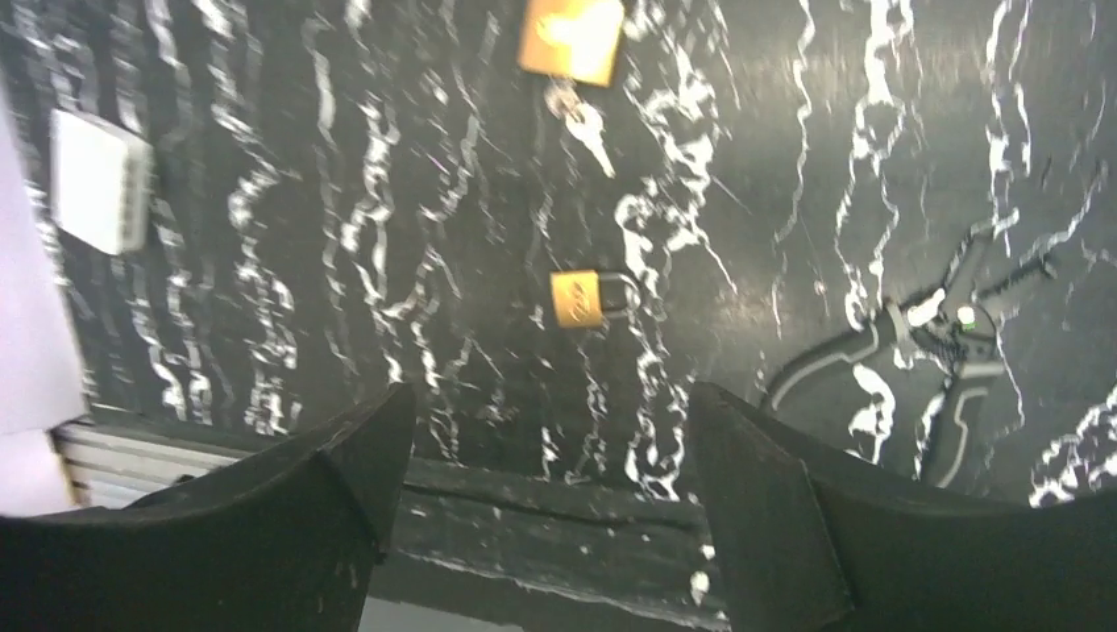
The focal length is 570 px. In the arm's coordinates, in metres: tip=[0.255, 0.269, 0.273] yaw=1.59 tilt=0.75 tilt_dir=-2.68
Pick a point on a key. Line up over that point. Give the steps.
Key: at (584, 119)
Going straight down, the gripper lands at: (688, 278)
Error right in the image ≈ -0.066 m
Error up in the image ≈ 0.098 m
Image right, in the arm's axes = (cos(yaw), sin(yaw)) = (cos(1.59), sin(1.59)) = (-0.019, 1.000)
Image up, in the arm's axes = (-sin(yaw), cos(yaw)) = (-1.000, -0.019)
Move = error right × image right + error up × image up = -0.066 × (-0.019, 1.000) + 0.098 × (-1.000, -0.019) = (-0.097, -0.068) m
Target = tip + move = (0.255, 0.269) + (-0.097, -0.068) = (0.158, 0.201) m
Length of the move = √((-0.097)² + (-0.068)²) = 0.118 m
Lined up already (within 0.02 m)? 0.118 ≥ 0.02, so no
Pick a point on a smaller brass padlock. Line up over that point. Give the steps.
Smaller brass padlock: at (576, 286)
Going straight down, the gripper lands at: (688, 278)
Error right in the image ≈ -0.071 m
Error up in the image ≈ -0.007 m
Image right, in the arm's axes = (cos(yaw), sin(yaw)) = (cos(1.59), sin(1.59)) = (-0.019, 1.000)
Image up, in the arm's axes = (-sin(yaw), cos(yaw)) = (-1.000, -0.019)
Move = error right × image right + error up × image up = -0.071 × (-0.019, 1.000) + (-0.007) × (-1.000, -0.019) = (0.008, -0.071) m
Target = tip + move = (0.255, 0.269) + (0.008, -0.071) = (0.263, 0.198) m
Length of the move = √(0.008² + (-0.071)²) = 0.071 m
Lined up already (within 0.02 m)? 0.071 ≥ 0.02, so no
